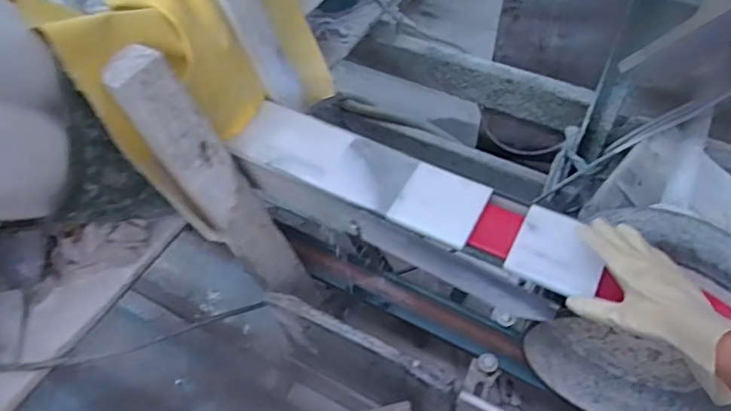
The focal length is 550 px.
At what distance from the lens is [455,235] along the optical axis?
0.666m

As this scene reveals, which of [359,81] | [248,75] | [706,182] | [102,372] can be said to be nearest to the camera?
[248,75]

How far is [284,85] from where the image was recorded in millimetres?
832

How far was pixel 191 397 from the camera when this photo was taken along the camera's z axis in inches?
54.06

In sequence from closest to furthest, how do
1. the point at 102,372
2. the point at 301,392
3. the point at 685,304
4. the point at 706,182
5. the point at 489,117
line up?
the point at 685,304, the point at 706,182, the point at 301,392, the point at 102,372, the point at 489,117

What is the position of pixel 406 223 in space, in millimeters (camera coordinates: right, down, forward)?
(50, 22, 681)

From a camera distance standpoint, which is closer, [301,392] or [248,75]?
[248,75]

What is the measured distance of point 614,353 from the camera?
0.808 meters

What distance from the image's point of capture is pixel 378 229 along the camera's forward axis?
0.718 meters

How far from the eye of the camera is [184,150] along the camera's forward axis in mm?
661

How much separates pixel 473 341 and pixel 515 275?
1.064 feet

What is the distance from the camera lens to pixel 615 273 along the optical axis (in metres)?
0.551

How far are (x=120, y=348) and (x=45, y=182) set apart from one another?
2.677ft

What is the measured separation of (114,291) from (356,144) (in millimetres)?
369

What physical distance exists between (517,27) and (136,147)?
1.076m

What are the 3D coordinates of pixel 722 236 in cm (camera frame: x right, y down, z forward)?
(43.5, 3.8, 67.6)

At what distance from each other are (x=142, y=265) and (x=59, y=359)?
0.475ft

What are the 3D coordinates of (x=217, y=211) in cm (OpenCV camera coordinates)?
(-19.5, 0.8, 73.1)

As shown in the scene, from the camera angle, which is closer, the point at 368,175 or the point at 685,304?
the point at 685,304

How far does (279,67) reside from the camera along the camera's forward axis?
810mm

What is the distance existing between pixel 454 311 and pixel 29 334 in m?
0.616

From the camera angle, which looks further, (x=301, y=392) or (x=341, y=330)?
(x=301, y=392)

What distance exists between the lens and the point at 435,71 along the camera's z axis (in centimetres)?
134.7
